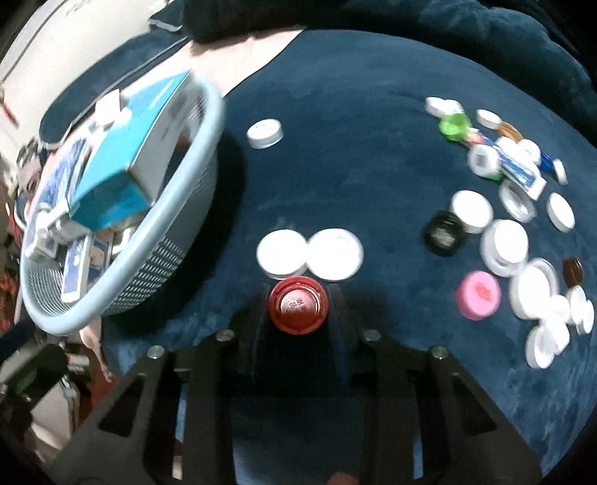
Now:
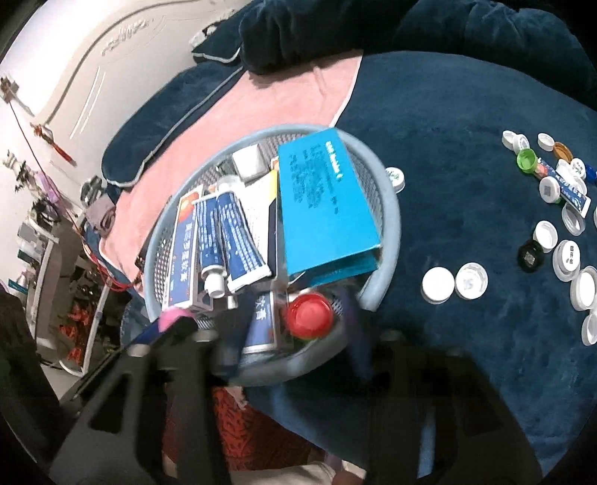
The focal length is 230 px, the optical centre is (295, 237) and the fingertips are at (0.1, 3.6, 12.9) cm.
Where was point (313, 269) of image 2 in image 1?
[85, 200]
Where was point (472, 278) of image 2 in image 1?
[335, 250]
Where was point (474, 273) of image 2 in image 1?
[339, 244]
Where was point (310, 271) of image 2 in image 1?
[86, 204]
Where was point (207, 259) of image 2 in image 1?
[43, 199]
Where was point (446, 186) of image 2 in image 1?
[337, 143]
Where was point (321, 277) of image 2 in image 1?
[105, 215]
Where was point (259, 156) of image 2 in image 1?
[121, 102]
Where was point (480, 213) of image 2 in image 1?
[375, 174]
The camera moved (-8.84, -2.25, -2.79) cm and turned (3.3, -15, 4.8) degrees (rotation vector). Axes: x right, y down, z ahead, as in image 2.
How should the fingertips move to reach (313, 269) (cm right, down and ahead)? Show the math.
Match in image 1: (85, 200)
Lens distortion: too large to triangulate
Depth ≈ 12.6 cm
Right of the camera = (x - centre x) × depth / focal length = (313 - 295) × 12.6 / 230 = 1.0 cm
Down from the camera = (y - centre y) × depth / focal length = (269 - 237) × 12.6 / 230 = 1.8 cm
Offset = (right, down, depth) - fingertips = (1.0, 1.8, 12.6) - (0.1, 3.6, 12.9) = (0.9, -1.8, -0.3) cm
Between the fingers? no
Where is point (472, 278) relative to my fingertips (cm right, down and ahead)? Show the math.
Match in image 1: (335, 250)
Lens distortion: too large to triangulate
Depth ≈ 14.6 cm
Right of the camera ≈ 14.6 cm
Down from the camera ≈ 3.4 cm
Offset = (right, down, depth) - fingertips = (14.6, 3.4, 14.6) - (0.1, 3.6, 12.9) = (14.5, -0.2, 1.7) cm
Between the fingers? no
